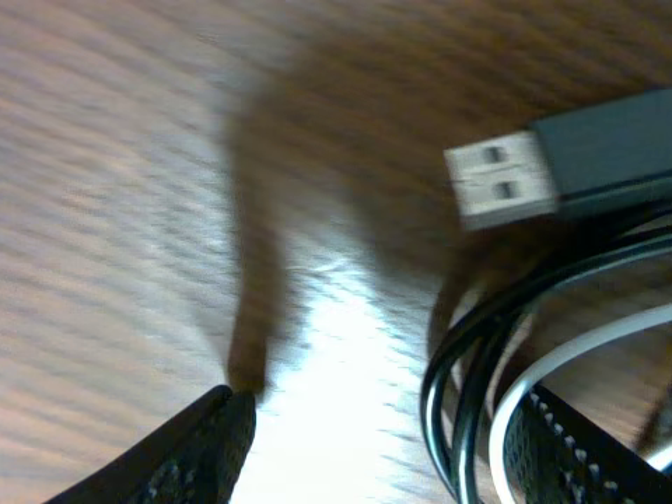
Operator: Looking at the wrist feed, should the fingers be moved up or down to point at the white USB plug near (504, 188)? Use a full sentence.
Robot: For the jaws to point directly at the white USB plug near (504, 188), the camera frame direction is up.
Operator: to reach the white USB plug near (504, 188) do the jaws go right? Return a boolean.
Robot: True
